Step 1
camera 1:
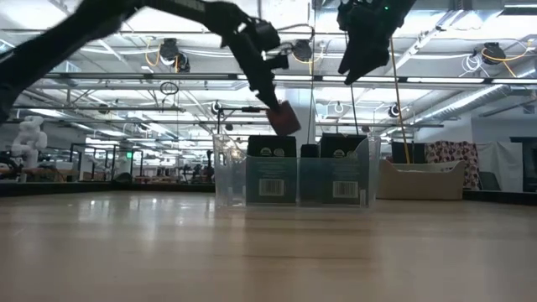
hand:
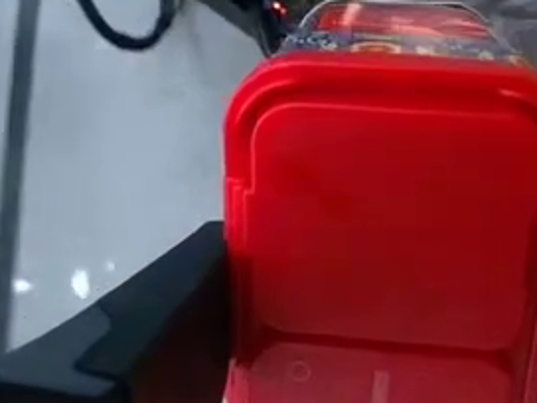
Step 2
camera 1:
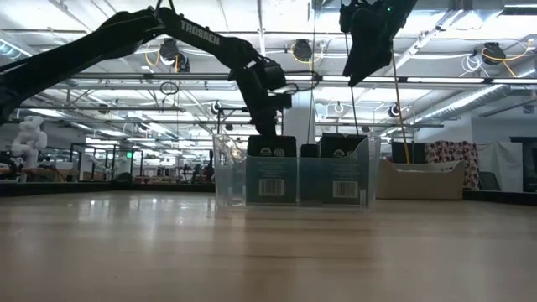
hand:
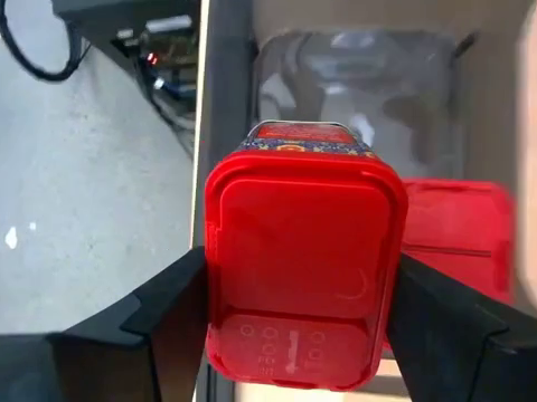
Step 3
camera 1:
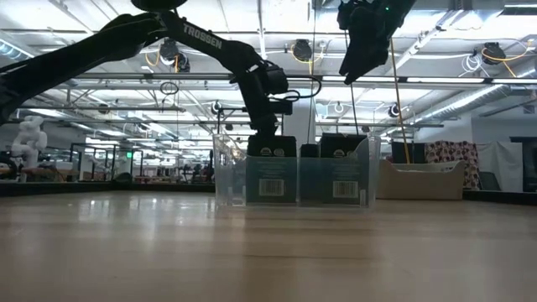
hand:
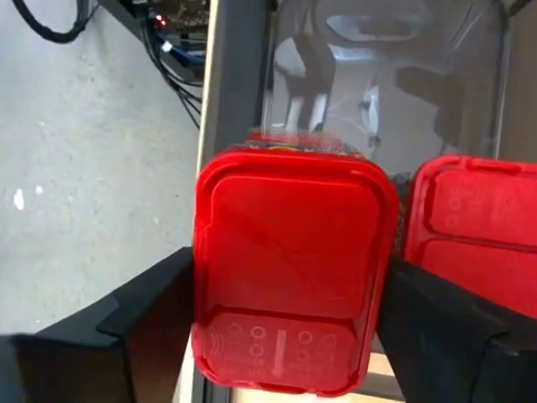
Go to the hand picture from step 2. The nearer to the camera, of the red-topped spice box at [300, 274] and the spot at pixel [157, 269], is the red-topped spice box at [300, 274].
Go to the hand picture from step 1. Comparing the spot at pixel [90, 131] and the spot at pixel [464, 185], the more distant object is the spot at pixel [90, 131].
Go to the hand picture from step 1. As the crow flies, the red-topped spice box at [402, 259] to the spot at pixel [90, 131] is 147.4 cm.
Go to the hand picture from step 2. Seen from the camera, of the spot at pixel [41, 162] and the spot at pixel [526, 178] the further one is the spot at pixel [41, 162].
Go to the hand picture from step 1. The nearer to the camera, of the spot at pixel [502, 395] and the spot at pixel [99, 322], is the spot at pixel [99, 322].
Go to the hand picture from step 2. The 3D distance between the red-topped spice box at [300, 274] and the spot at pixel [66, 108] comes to 131.1 cm.
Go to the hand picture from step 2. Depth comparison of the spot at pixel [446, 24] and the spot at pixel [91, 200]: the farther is the spot at pixel [91, 200].
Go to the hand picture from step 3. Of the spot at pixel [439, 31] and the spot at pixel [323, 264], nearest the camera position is the spot at pixel [323, 264].
